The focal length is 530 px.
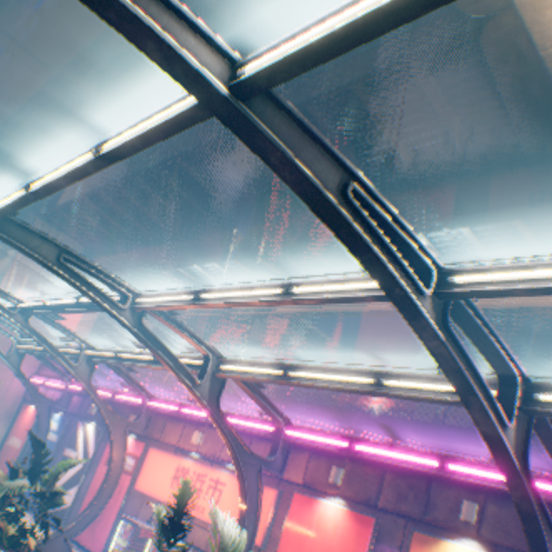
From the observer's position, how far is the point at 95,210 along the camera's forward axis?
29654 mm

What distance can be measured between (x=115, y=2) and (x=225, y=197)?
19.9 metres

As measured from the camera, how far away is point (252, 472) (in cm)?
1389

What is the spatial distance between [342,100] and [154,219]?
43.7ft

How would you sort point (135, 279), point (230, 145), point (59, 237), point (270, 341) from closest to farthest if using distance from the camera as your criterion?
1. point (230, 145)
2. point (59, 237)
3. point (135, 279)
4. point (270, 341)

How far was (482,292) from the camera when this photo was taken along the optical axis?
20.8 ft

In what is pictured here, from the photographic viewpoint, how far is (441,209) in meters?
17.3

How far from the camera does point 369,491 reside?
13452mm

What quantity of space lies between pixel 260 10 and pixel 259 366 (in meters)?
9.59

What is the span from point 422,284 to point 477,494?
24.4ft

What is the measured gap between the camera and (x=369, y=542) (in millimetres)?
12675

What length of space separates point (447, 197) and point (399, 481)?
8330mm

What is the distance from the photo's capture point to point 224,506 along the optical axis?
1575 cm

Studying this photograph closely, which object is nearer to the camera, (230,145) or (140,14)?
(140,14)

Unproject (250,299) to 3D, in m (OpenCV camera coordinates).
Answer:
(-0.47, 0.42, 9.06)

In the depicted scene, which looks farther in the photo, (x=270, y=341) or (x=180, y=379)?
(x=270, y=341)

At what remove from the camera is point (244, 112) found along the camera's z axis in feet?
15.1

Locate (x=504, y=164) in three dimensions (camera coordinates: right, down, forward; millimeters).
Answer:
(5971, -2934, 15296)

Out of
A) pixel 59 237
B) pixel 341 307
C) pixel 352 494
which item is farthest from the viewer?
pixel 59 237

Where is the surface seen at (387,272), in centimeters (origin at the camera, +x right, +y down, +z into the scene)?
(118, -2, 602)

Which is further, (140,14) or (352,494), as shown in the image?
(352,494)

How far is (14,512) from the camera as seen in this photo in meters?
12.7

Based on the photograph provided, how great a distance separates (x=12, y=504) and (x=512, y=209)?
15746mm
